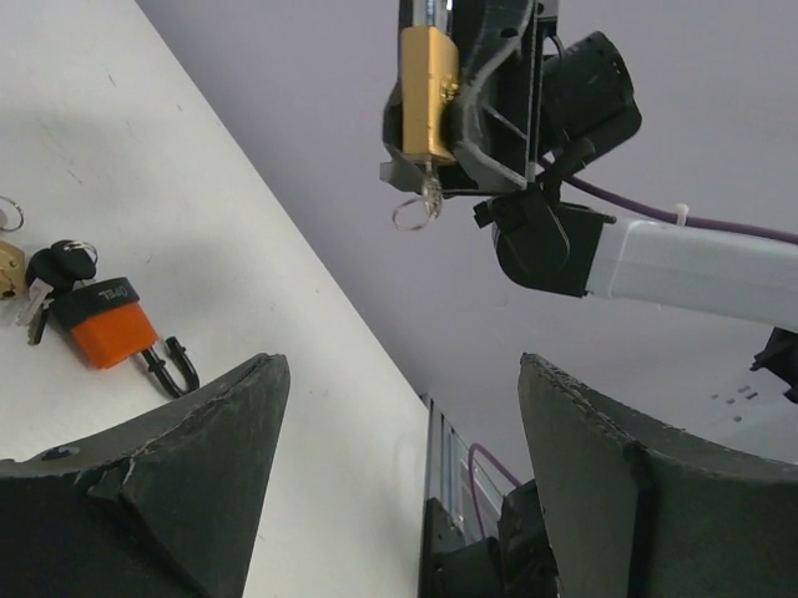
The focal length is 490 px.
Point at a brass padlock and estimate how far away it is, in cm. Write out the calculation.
Location: (13, 256)
Edge pixels: (13, 246), (13, 297)
Apparent size = 297 - 246 = 51 px
Actual size ≈ 2.5 cm
Distance from the camera = focal length · actual size / apparent size = 490 · 2.5 / 51 = 24.0 cm
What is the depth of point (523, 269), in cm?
31.9
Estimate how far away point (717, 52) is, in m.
0.53
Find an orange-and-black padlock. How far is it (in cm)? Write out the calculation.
Location: (104, 317)
Edge pixels: (97, 367), (150, 324)
Apparent size = √((150 - 97)² + (367 - 324)²) = 68 px
Actual size ≈ 3.7 cm
Distance from the camera = focal length · actual size / apparent size = 490 · 3.7 / 68 = 26.7 cm
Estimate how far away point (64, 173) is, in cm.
30.8
